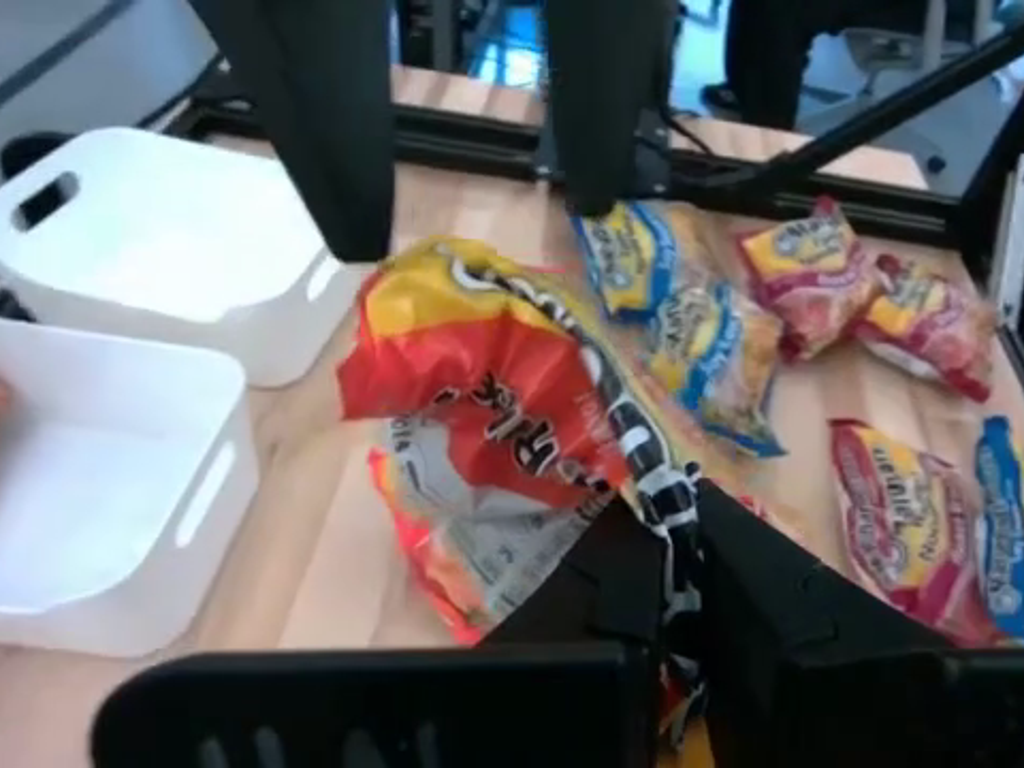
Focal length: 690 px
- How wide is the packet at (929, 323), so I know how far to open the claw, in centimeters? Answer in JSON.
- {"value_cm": 9.6}
